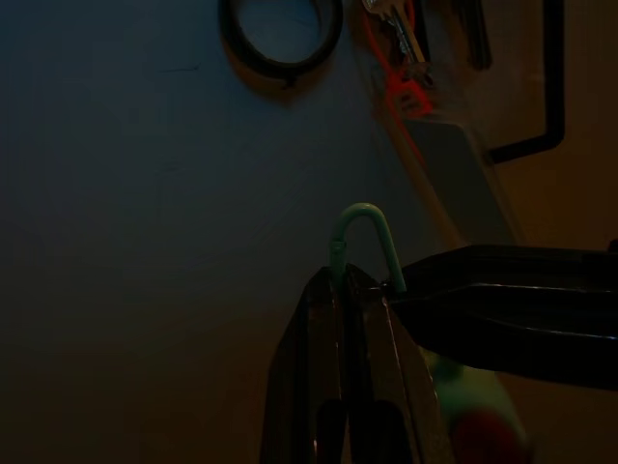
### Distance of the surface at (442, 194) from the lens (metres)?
Around 0.185m.

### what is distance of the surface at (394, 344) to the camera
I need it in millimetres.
About 77mm.

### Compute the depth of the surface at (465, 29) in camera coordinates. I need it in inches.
Looks like 7.0in.

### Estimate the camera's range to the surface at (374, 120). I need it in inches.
It's about 7.2in away.

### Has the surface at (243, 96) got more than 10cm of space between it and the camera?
Yes.

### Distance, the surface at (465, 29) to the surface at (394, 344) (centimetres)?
16.5cm

